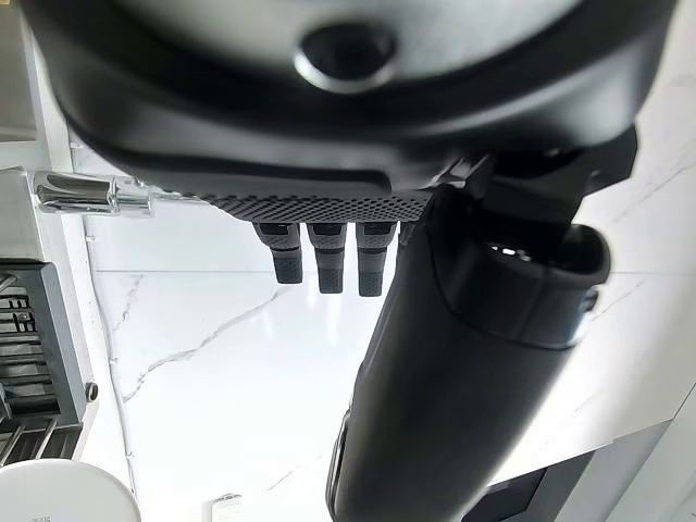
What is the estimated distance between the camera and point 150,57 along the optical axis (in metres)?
0.046

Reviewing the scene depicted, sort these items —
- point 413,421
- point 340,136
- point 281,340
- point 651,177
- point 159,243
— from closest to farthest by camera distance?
point 340,136
point 413,421
point 159,243
point 281,340
point 651,177

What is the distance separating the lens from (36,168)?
1.023 feet

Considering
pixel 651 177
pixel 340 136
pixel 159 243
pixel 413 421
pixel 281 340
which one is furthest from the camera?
pixel 651 177

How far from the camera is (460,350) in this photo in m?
0.064

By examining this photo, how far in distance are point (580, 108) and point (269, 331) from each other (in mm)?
656

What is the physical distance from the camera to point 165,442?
65.1 cm

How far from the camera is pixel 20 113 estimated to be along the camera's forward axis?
1.027 feet

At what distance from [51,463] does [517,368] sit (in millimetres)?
450

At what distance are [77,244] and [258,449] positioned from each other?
1.834 feet

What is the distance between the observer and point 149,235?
0.506m

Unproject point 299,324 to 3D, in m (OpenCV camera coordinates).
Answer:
(-0.130, 0.103, 0.674)

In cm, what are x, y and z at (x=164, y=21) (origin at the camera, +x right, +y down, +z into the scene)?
(-2.6, -3.4, 4.3)

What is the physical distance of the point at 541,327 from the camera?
0.060 metres

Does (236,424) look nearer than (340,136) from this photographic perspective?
No

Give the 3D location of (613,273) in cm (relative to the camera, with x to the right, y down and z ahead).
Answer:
(72.6, -0.2, 95.3)

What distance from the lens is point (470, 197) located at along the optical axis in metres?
0.060

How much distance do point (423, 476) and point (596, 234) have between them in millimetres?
67

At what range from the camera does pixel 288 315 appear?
657mm

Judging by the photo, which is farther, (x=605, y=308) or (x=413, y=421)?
(x=605, y=308)

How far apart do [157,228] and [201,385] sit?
1.026 feet

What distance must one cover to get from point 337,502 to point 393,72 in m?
0.117
